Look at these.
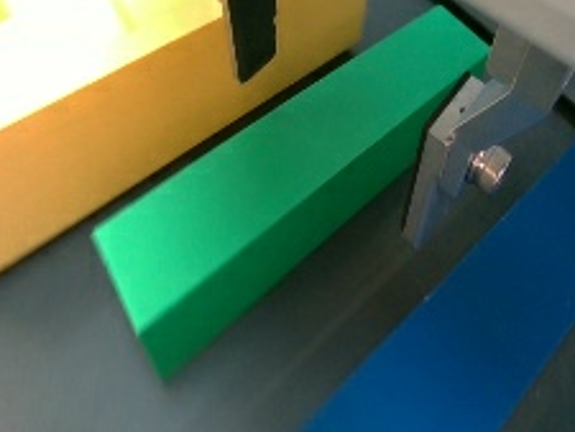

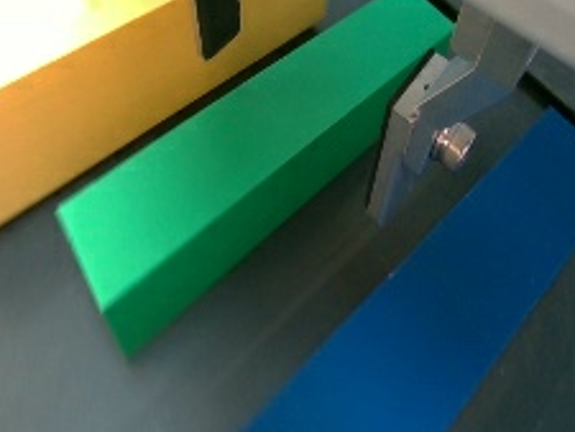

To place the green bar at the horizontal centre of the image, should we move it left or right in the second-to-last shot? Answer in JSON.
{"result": "right"}
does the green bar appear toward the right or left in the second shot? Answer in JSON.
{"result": "left"}
